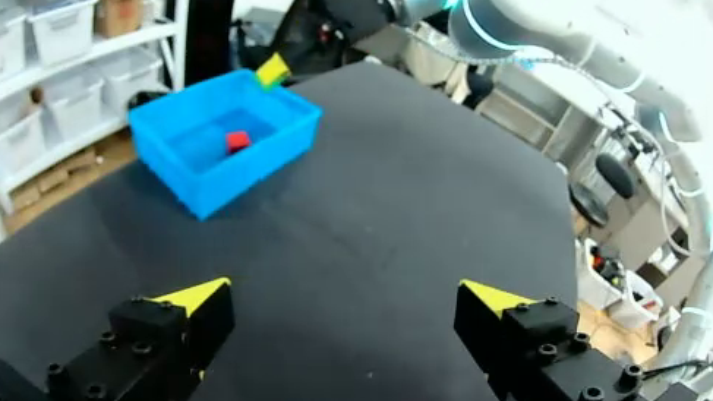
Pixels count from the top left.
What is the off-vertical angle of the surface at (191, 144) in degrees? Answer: Approx. 87°.
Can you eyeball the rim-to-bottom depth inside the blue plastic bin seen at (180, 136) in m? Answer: Approx. 0.07 meters.
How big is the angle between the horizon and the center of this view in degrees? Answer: Approx. 42°.
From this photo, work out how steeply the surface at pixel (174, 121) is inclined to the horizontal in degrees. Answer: Approx. 85°.
